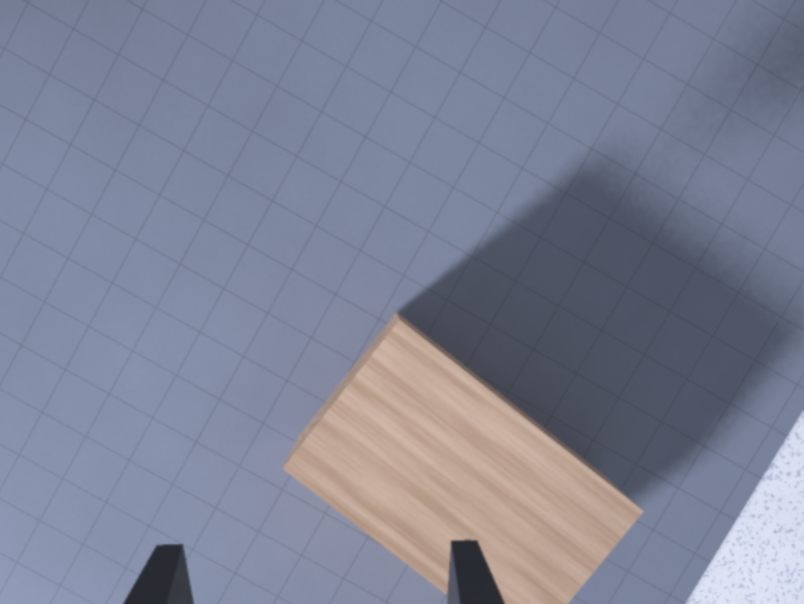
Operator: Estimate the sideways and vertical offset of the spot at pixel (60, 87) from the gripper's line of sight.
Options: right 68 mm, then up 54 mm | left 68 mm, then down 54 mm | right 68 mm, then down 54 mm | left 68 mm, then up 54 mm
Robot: left 68 mm, then up 54 mm
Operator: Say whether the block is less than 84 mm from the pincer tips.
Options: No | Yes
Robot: Yes
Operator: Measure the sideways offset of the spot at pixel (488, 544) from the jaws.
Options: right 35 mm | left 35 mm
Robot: right 35 mm
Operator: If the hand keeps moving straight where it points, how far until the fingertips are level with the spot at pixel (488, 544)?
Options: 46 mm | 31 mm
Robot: 31 mm
